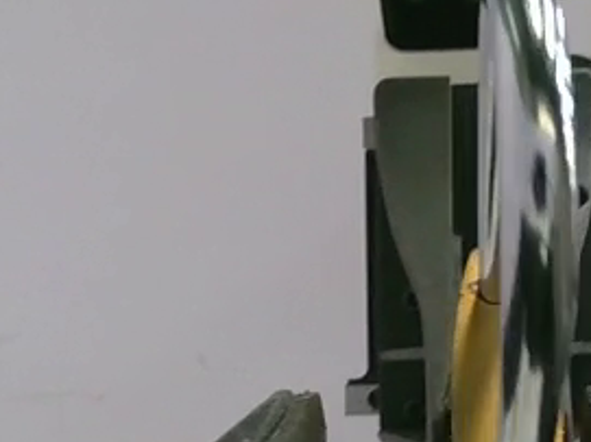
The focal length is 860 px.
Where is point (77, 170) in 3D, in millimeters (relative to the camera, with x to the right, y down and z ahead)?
(-174, -39, 745)

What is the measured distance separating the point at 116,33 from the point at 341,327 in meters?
0.296

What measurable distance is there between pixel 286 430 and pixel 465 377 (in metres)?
0.036

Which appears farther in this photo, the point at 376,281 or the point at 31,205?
the point at 31,205

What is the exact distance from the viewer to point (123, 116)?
0.734 meters

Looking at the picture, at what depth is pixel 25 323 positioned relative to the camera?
0.769 meters

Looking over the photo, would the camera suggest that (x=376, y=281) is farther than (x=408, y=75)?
No

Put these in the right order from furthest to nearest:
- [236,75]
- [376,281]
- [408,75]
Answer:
1. [236,75]
2. [408,75]
3. [376,281]

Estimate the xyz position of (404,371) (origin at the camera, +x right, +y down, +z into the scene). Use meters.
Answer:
(0.029, 0.040, 0.223)

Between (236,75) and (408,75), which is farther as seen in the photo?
(236,75)

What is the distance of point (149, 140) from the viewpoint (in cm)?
73.4

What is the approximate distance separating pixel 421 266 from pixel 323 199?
0.522 meters

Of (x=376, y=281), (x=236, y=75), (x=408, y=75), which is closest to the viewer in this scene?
(x=376, y=281)

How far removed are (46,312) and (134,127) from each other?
175 mm

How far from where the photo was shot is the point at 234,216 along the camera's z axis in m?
0.732

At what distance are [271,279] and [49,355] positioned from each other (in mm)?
203

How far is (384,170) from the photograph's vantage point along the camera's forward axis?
8.79 inches

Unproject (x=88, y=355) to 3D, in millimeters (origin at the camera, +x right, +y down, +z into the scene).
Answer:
(-174, 117, 765)

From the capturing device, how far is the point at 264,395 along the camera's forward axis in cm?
74.8

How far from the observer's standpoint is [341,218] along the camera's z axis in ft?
2.366

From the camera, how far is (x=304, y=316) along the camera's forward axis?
2.411 ft

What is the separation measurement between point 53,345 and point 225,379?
0.148 metres

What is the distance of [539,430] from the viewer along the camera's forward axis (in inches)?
4.61
